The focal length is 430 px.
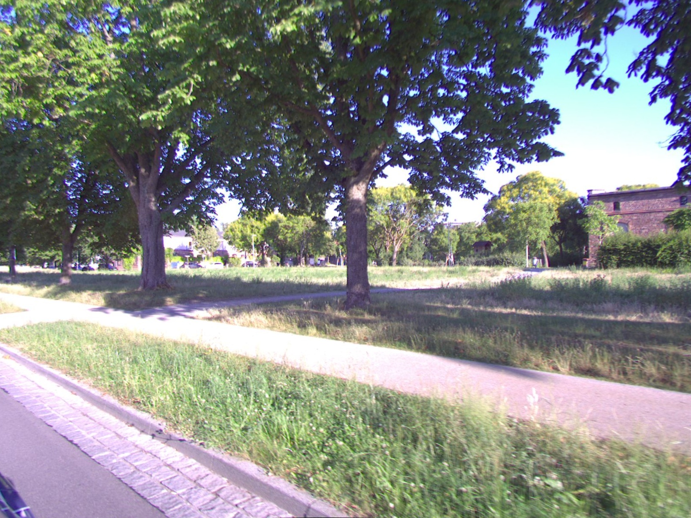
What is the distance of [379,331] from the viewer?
8129 mm

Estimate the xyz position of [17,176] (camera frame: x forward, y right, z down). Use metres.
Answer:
(18.01, -14.18, -3.44)

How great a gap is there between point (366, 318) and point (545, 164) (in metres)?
4.37

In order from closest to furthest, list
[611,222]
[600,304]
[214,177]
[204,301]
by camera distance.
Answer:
[600,304] → [204,301] → [214,177] → [611,222]

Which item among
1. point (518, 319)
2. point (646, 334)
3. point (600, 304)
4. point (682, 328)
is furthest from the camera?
point (600, 304)

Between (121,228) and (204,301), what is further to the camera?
(121,228)

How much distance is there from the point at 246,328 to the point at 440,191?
19.1 ft

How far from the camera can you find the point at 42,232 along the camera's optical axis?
25.0m

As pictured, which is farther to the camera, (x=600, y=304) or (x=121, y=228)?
(x=121, y=228)

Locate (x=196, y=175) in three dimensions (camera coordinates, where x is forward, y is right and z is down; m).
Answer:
(16.51, -5.78, -3.14)

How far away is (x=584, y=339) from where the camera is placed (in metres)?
6.66

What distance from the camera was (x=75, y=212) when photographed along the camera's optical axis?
2140cm

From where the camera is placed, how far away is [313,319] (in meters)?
8.72

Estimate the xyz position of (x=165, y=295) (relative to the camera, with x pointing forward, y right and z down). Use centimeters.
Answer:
(1581, -672, 131)

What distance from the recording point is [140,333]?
9578 mm

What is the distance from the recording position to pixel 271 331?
901cm

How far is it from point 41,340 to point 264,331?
4.28 metres

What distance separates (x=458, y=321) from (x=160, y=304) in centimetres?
1018

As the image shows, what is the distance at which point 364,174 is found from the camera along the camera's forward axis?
9304mm

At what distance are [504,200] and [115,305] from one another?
37.4 metres

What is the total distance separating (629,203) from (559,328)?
38.4m

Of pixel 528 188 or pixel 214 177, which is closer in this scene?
pixel 214 177

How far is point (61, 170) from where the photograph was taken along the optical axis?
20.6 m
